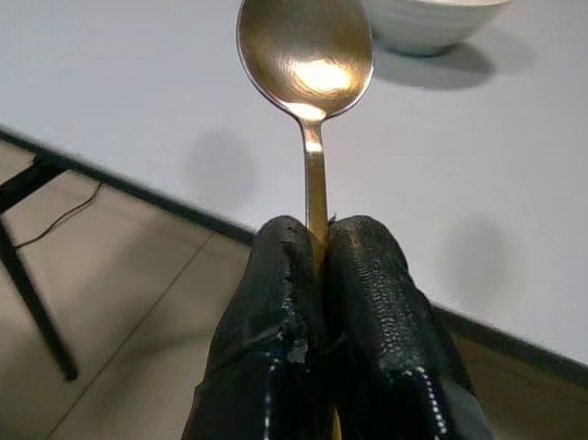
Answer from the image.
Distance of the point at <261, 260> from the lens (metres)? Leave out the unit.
0.08

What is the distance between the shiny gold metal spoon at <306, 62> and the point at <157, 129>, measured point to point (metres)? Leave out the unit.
0.18

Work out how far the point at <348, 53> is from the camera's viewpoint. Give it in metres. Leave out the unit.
0.13

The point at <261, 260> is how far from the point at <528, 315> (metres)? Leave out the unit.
0.17

